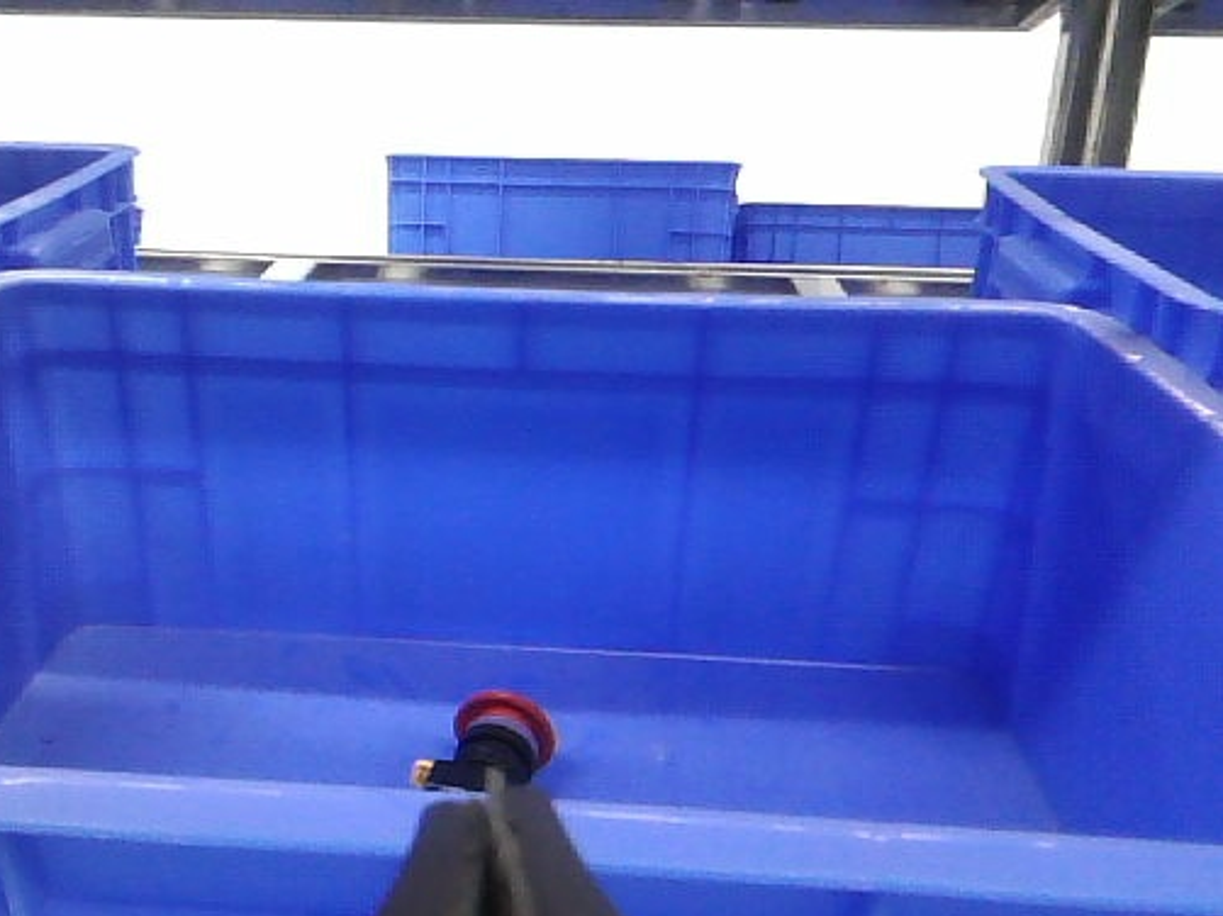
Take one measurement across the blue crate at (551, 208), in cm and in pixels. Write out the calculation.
True span ≈ 42.1 cm
Edge pixels: (390, 205), (733, 212)
Span in pixels = √((733 − 390)² + (212 − 205)²) = 343 px
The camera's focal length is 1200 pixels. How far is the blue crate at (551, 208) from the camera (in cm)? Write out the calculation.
Depth = focal length × true span ÷ span in pixels = 1200 × 42.1 ÷ 343 = 147.3 cm
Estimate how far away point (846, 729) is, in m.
0.483
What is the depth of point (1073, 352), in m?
0.442
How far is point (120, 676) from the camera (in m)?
0.510
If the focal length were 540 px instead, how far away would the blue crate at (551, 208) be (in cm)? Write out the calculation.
Depth = focal length × true span ÷ span in pixels = 540 × 42.1 ÷ 343 = 66.3 cm
